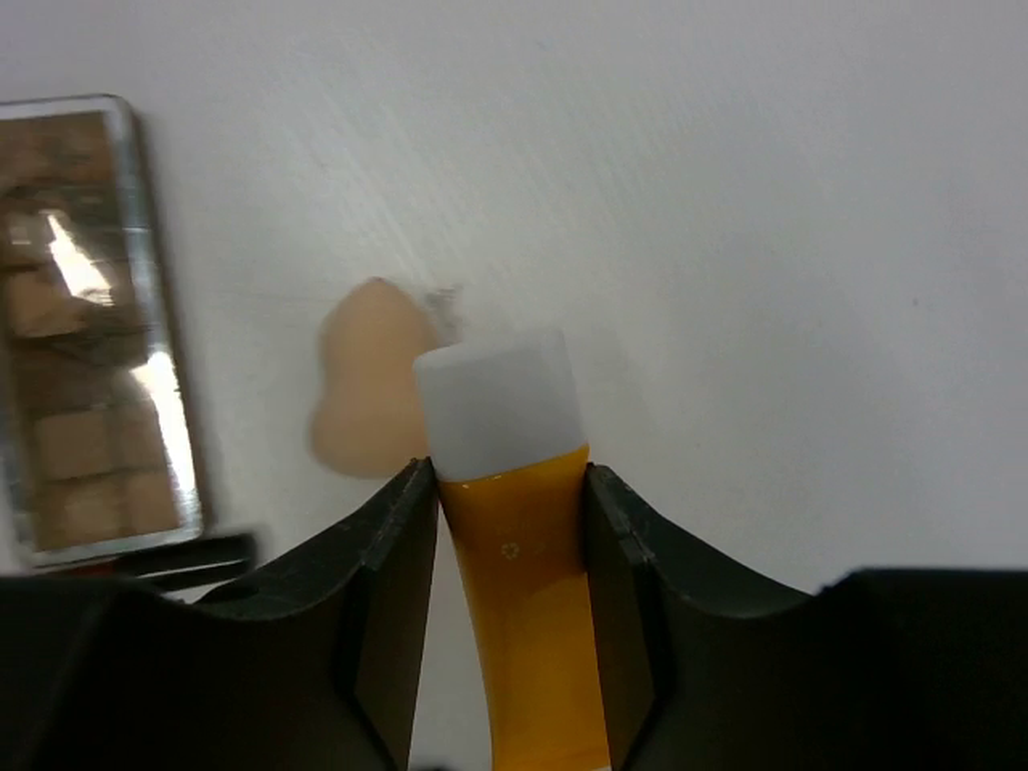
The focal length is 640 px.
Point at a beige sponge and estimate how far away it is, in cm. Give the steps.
Pixel: (367, 394)
Edge pixels: (365, 475), (385, 280)
Size in pixels = sqrt((385 - 365)**2 + (475 - 280)**2) = 196 px
Physical size ~ 5.4 cm
Distance = focal length * physical size / size in pixels = 640 * 5.4 / 196 = 17.6 cm
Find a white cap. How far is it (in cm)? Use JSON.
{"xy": [503, 408], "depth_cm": 13.5}
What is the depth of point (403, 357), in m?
0.170
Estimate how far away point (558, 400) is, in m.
0.140
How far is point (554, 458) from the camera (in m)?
0.135
